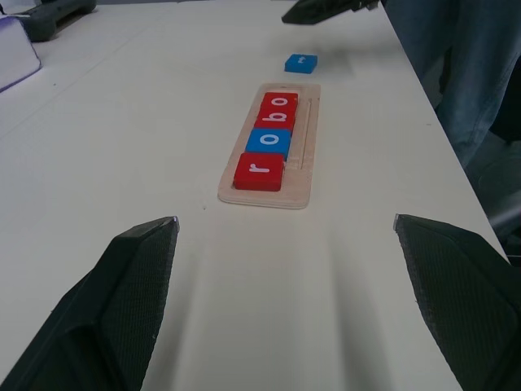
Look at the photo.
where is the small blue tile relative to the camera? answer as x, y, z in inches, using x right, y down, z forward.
(0.1, -1.5, 8.5)
